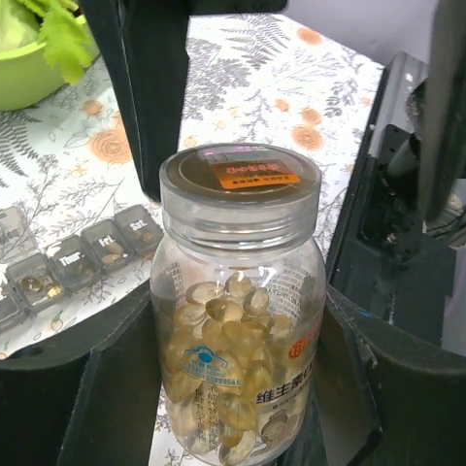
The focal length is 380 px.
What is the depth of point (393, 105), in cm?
53.8
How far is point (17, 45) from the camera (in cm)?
30.8
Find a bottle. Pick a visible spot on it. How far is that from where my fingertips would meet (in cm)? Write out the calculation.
Where the fingertips would meet: pixel (238, 282), depth: about 14.9 cm
Bottle: pixel (237, 277), depth: about 9.3 cm
Ahead = object depth - fingertip depth = 9.3 - 14.9 = -5.6 cm
Right of the fingertips: about 0.0 cm
Down from the fingertips: about -0.8 cm
Total distance = sqrt(ahead^2 + right^2 + down^2) = sqrt((-5.6)^2 + 0.0^2 + (-0.8)^2) = 5.7 cm
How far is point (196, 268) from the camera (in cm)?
9.4
